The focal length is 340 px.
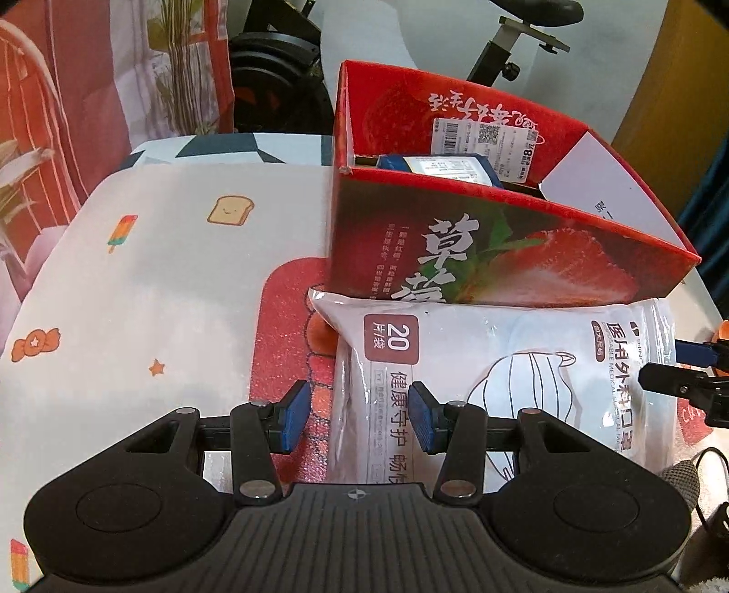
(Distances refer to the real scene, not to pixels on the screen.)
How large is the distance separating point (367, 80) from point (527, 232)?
9.27 inches

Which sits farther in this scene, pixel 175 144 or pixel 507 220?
pixel 175 144

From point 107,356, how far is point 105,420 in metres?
0.050

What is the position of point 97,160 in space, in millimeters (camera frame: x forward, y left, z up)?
(298, 321, 182)

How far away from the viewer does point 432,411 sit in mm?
109

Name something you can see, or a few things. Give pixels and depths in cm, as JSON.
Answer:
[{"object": "patterned cloth", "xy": [136, 282], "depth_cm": 24.2}, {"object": "red mat", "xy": [283, 319], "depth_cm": 24.2}, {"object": "strawberry box", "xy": [501, 246], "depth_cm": 17.4}, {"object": "mask pack", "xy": [501, 378], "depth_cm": 17.7}]

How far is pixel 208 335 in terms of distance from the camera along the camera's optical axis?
0.740ft

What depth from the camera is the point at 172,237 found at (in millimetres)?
276

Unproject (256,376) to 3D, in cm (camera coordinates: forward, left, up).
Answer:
(21.4, 6.6, -4.5)

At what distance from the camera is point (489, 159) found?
0.352m

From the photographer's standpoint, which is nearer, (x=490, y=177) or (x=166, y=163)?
(x=490, y=177)

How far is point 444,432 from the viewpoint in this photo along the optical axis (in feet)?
0.332

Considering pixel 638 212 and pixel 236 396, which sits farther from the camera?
pixel 638 212

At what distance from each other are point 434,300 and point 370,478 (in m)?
0.116

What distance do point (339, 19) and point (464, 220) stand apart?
0.789 meters

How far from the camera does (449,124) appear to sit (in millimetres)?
322

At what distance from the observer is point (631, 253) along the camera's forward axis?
173mm

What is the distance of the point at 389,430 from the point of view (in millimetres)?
160
